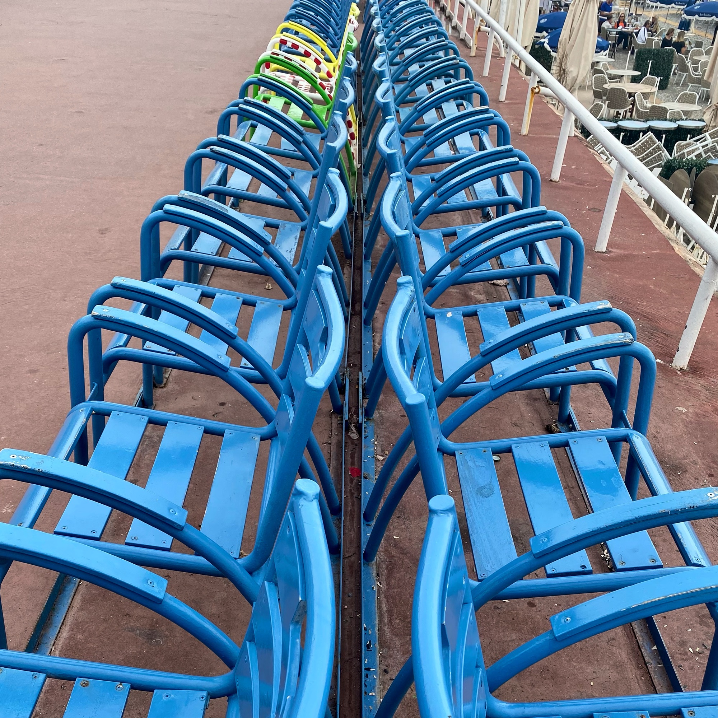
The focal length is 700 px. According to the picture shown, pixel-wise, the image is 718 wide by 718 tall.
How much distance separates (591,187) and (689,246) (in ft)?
18.9

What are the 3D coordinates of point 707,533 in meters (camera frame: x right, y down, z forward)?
(1.09, 0.55, 2.20)

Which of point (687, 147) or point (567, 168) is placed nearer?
point (567, 168)

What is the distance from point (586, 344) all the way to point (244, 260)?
4.38ft

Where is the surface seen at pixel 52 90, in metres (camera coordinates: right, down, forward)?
(-2.70, -2.36, 6.18)

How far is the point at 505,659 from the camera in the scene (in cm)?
128

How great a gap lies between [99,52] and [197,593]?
7.20m

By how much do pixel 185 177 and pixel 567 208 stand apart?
2.58 meters

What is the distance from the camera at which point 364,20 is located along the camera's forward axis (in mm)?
8062

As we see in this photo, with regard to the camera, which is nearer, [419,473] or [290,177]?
[419,473]

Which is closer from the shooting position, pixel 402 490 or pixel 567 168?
pixel 402 490

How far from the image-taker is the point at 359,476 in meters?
2.44

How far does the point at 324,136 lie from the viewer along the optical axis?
394 centimetres

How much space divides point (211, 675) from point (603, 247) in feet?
10.2

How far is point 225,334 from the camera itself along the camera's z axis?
1.89m

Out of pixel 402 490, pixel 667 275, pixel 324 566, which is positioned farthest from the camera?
pixel 667 275

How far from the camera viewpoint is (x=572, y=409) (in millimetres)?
2668

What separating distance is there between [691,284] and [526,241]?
180cm

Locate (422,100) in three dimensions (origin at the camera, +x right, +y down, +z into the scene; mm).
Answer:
(343, -1397, 3795)

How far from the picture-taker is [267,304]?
248 centimetres

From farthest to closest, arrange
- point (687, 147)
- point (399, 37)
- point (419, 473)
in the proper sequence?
1. point (687, 147)
2. point (399, 37)
3. point (419, 473)

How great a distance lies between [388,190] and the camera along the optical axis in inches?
82.5

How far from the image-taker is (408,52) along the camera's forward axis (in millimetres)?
5973
